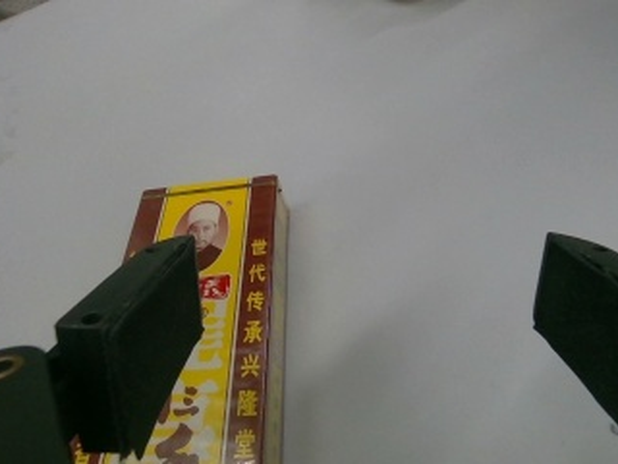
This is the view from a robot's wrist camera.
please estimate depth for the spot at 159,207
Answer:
6.7 in
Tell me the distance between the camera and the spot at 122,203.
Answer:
8.2 in
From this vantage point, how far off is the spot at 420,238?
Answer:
6.7 in
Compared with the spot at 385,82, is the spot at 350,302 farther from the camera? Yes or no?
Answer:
No
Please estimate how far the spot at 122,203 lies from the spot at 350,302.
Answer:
5.0 in
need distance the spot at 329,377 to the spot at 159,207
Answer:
3.7 in
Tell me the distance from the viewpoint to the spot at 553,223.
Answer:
6.5 in
